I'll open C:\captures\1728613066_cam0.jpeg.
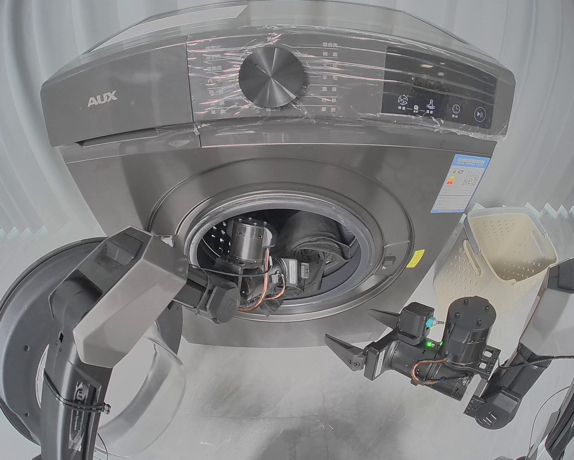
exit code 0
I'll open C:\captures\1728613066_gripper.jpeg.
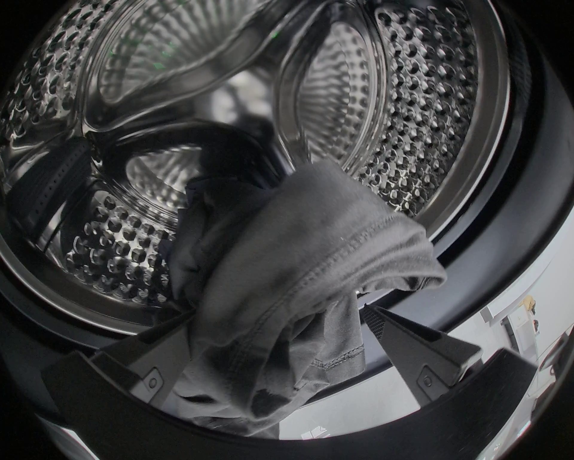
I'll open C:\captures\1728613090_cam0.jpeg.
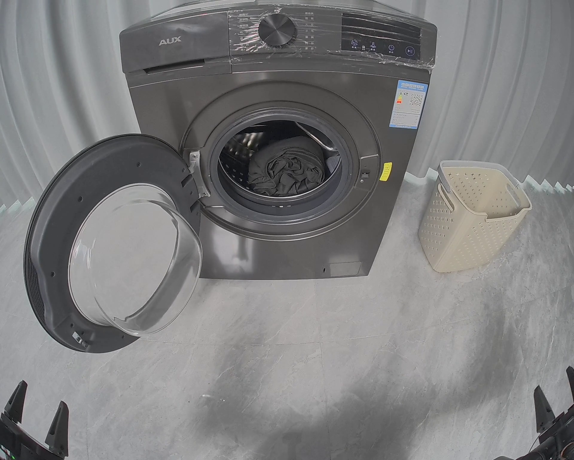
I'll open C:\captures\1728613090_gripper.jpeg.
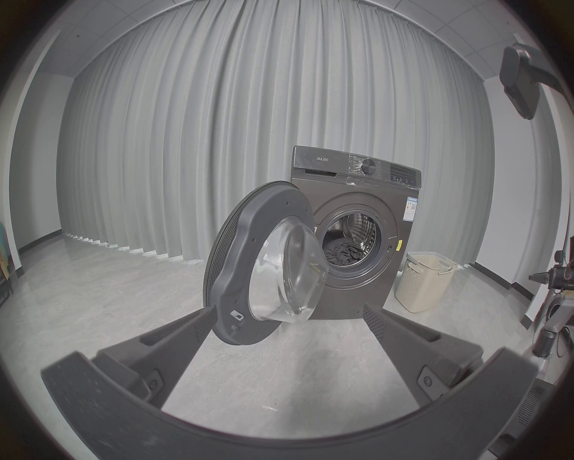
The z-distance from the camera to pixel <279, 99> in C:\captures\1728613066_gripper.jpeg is 16.4cm.
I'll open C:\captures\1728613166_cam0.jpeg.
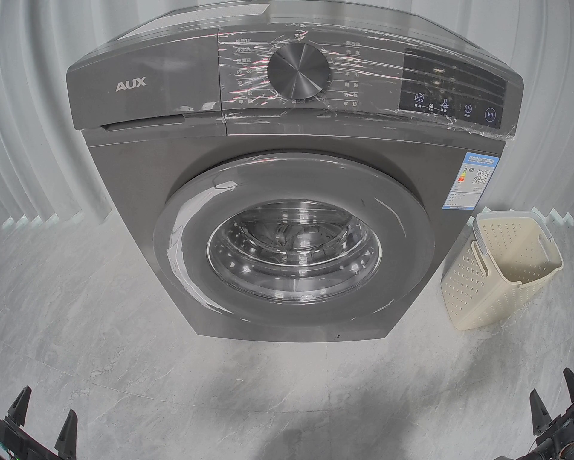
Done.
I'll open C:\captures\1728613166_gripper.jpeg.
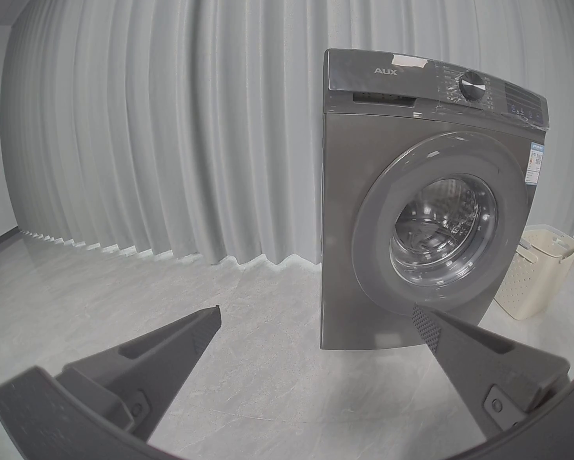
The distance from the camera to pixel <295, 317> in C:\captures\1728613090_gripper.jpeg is 31.2cm.
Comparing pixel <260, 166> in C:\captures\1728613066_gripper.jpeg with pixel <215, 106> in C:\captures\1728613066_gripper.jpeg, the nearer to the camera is pixel <215, 106> in C:\captures\1728613066_gripper.jpeg.
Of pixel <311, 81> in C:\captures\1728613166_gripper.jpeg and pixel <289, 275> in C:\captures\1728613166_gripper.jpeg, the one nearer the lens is pixel <311, 81> in C:\captures\1728613166_gripper.jpeg.
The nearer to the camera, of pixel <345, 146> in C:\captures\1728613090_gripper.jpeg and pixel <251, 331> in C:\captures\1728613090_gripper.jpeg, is pixel <251, 331> in C:\captures\1728613090_gripper.jpeg.
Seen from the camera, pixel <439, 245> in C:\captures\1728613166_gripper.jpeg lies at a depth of 52.3cm.
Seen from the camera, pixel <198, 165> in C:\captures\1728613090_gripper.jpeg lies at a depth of 100.1cm.
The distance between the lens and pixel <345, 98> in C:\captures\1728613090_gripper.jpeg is 86.1cm.
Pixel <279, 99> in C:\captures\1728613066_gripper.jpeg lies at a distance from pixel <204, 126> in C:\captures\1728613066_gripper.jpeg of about 10.2cm.
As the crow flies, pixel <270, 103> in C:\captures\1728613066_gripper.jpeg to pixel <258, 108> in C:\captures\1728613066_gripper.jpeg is 1.7cm.
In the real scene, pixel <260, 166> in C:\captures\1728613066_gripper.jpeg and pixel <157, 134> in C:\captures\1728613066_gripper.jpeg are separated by 16.0cm, point to point.
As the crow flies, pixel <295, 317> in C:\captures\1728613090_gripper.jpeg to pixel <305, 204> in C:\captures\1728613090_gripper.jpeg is 29.8cm.
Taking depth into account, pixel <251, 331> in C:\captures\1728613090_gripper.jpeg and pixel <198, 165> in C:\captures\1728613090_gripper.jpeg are 112.7cm apart.
